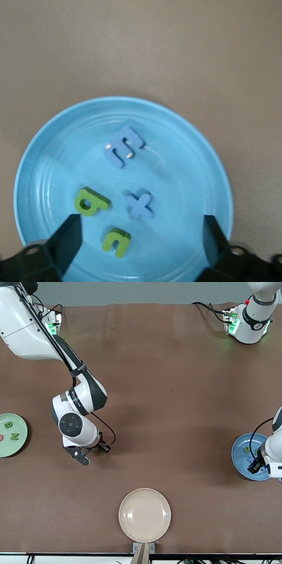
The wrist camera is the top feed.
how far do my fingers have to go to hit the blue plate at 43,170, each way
9.9 cm left, then 3.1 cm up, then 5.8 cm forward
